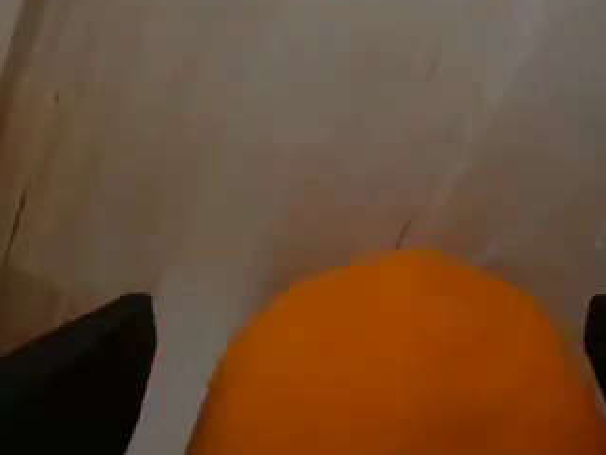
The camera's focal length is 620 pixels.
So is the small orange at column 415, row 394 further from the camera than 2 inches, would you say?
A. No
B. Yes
B
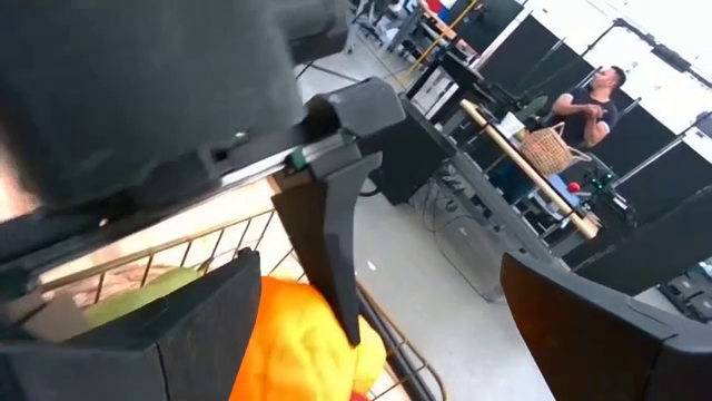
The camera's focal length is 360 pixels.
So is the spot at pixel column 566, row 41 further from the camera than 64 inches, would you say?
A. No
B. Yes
B
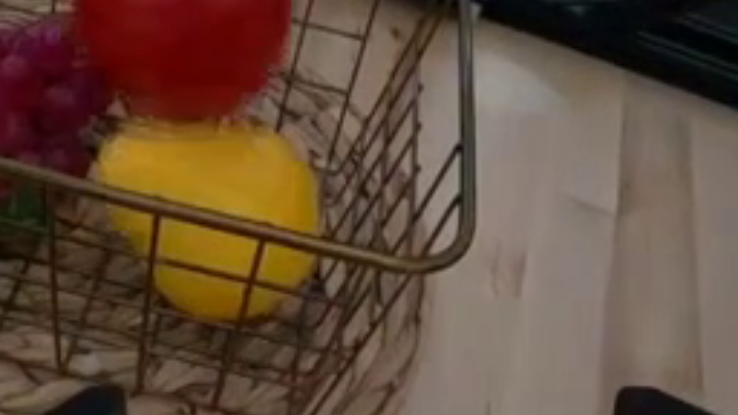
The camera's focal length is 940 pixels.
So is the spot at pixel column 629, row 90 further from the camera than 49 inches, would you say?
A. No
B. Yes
A
